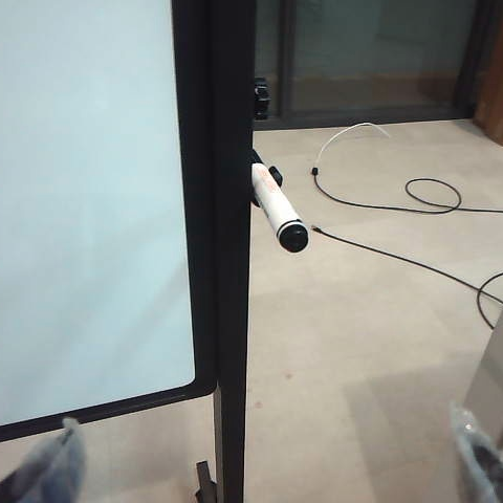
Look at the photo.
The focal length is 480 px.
Q1. Which way is the whiteboard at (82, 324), left or right of the gripper jaws? Return JSON.
A1. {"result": "left"}

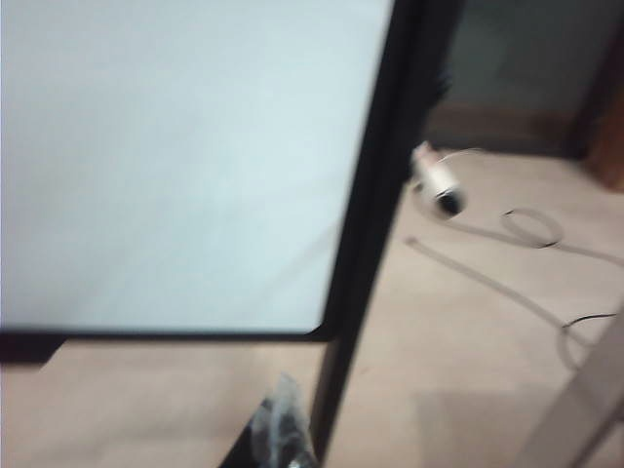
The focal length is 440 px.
Q2. Which way is the whiteboard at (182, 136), left or right of the gripper jaws? Return JSON.
A2. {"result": "left"}

